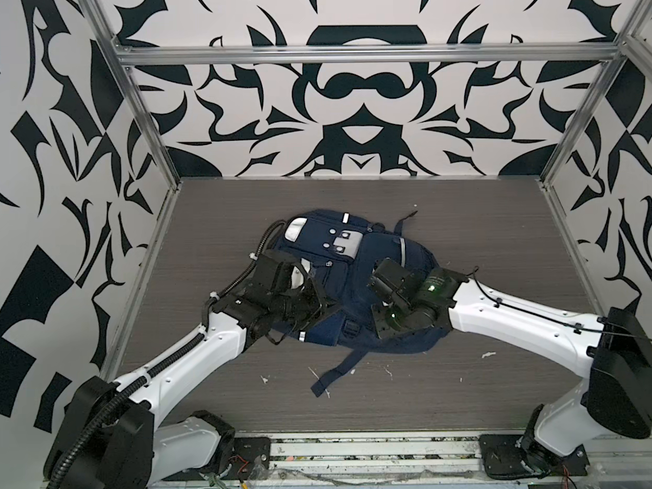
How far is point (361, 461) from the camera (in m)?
0.767
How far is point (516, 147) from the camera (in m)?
1.205
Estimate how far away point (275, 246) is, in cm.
93.8
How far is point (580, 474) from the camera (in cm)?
73.2
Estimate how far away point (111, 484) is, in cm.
40.0
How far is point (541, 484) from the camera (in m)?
0.756
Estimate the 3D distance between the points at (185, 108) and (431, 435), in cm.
100.8
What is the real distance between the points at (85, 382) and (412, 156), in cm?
101.5
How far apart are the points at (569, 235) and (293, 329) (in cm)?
88.1
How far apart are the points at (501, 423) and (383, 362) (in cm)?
26.2
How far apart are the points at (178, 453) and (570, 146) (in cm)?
121.9
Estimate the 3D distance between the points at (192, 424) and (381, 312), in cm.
36.1
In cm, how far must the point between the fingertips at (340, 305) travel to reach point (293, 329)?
11.1
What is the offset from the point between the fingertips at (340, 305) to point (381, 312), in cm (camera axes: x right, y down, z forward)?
7.7, -0.7, -8.5
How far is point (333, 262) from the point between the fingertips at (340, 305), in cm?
12.5
